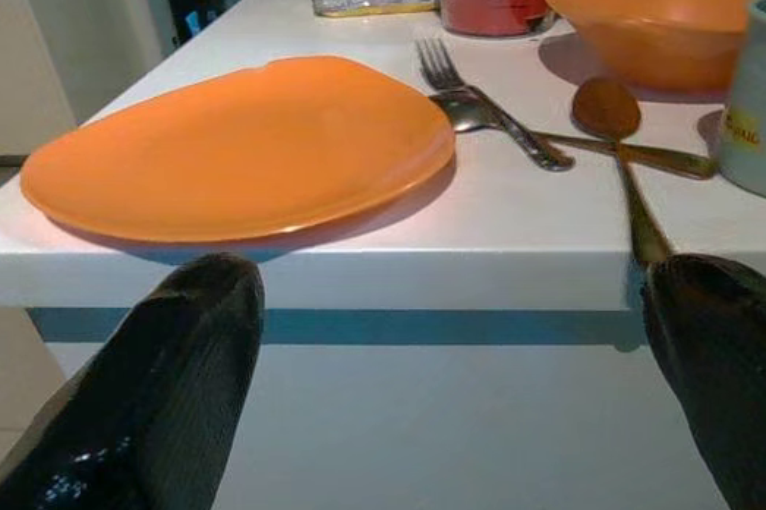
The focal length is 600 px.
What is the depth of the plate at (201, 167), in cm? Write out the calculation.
Physical span ≈ 21.3 cm
Edges: (41, 210), (436, 105)
Apparent span = √((436 − 41)² + (210 − 105)²) = 409 px
Depth = focal length × physical span / apparent span = 600 × 21.3 / 409 = 31.2 cm
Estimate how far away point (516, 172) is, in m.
0.309
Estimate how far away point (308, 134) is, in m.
0.352
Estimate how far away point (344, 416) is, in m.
0.333
